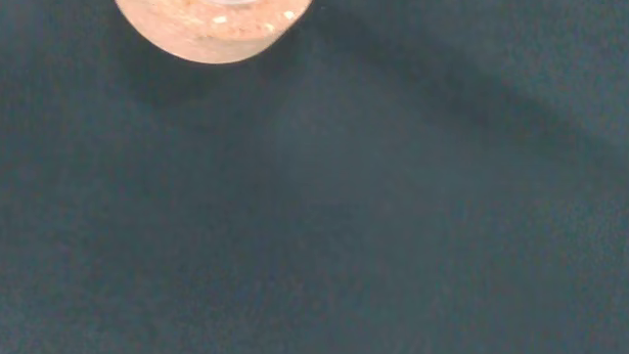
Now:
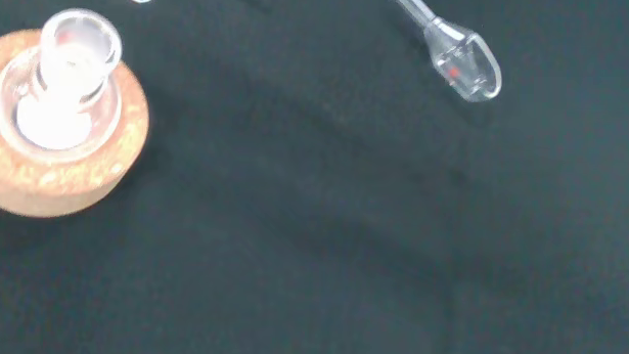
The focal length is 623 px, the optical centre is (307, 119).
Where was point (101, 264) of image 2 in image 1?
[266, 120]
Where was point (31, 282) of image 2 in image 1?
[197, 133]
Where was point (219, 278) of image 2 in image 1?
[384, 146]
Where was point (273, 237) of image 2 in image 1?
[441, 107]
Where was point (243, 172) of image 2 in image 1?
[411, 32]
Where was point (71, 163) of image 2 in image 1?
[241, 5]
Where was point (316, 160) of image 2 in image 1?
[490, 23]
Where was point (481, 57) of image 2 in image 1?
out of view
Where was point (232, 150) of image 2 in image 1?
[399, 6]
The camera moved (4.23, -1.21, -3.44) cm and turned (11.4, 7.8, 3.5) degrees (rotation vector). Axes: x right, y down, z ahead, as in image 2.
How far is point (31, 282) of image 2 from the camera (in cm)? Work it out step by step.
In image 1: (197, 133)
Lens distortion: small
With the camera's turn undone = (197, 133) rotated by (-11.4, -7.8, -3.5) degrees = (107, 272)
Disparity in x = 107 - 31 = 76 px
Pixels from centre = 107 - 307 = -200 px
Depth = (focal length * move right - pixels from centre * move ahead) / disparity = (623 * 4.23 - (-200) * (-3.44)) / 76 = (2635.29 - 688) / 76 = 1947.29 / 76 = 25.6 cm
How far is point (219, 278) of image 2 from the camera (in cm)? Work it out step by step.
In image 1: (384, 146)
Lens distortion: small
With the camera's turn undone = (384, 146) rotated by (-11.4, -7.8, -3.5) degrees = (305, 270)
Disparity in x = 305 - 219 = 86 px
Pixels from centre = 305 - 307 = -2 px
Depth = (focal length * move right - pixels from centre * move ahead) / disparity = (623 * 4.23 - (-2) * (-3.44)) / 86 = (2635.29 - 6.88) / 86 = 2628.41 / 86 = 30.6 cm
